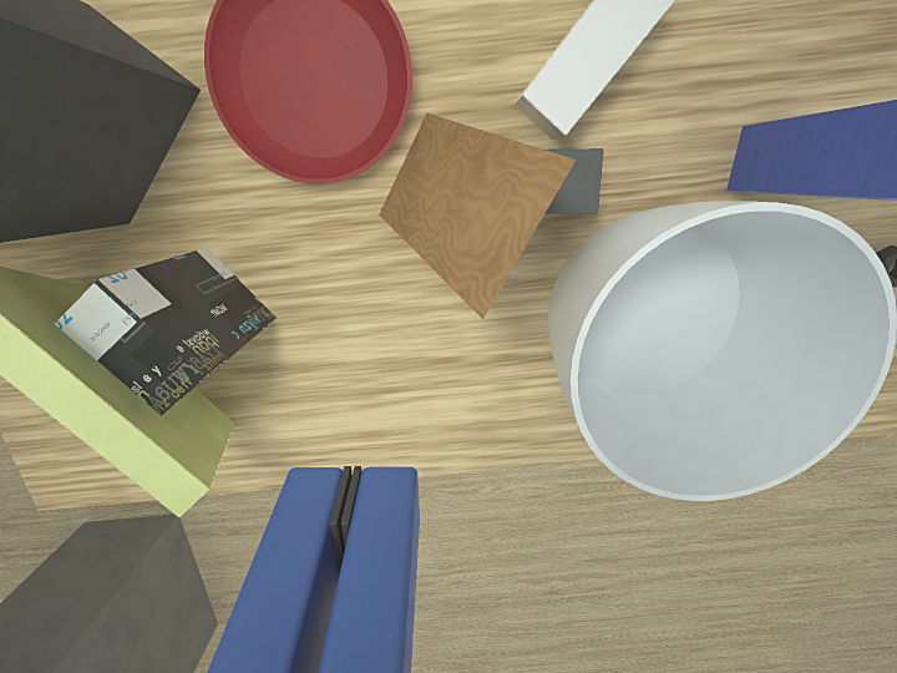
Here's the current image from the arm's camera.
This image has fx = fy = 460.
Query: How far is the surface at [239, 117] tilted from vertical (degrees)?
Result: Roughly 52°
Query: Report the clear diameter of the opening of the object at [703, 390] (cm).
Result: Roughly 17.0 cm
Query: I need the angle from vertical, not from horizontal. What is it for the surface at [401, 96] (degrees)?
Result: Roughly 47°
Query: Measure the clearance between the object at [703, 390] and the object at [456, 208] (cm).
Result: Roughly 5.4 cm
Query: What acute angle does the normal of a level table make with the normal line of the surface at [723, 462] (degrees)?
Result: Roughly 88°
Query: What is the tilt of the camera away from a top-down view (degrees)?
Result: Roughly 19°
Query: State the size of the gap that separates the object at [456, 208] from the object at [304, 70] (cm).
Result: Roughly 1.5 cm
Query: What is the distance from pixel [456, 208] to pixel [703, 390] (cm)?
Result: Roughly 25.5 cm
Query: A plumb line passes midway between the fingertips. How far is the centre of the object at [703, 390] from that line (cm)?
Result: Roughly 18.3 cm
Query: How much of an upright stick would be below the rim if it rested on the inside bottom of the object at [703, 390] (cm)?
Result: Roughly 11.5 cm
